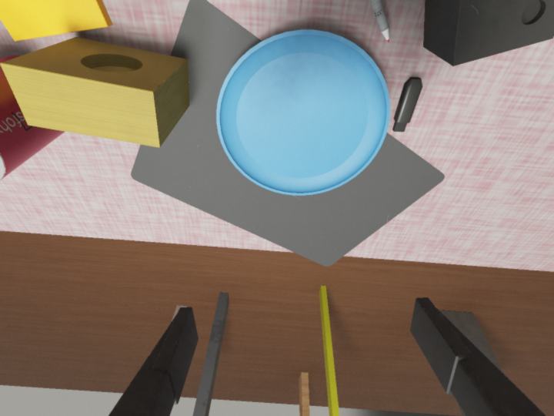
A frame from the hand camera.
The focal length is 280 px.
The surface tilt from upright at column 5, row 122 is 0 degrees.
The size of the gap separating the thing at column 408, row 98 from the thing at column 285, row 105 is 0.008 m.
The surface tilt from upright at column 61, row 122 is 90 degrees.
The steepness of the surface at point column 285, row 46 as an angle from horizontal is 23 degrees.
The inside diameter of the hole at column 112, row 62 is 0.043 m.
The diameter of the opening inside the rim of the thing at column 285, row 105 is 0.167 m.
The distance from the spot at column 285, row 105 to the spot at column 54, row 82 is 0.184 m.
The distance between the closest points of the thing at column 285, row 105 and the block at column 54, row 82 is 0.030 m.
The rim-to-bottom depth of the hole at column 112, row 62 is 0.010 m.
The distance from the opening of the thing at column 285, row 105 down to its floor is 0.010 m.
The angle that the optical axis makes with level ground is 48 degrees.
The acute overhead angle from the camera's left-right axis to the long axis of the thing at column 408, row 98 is 89 degrees.
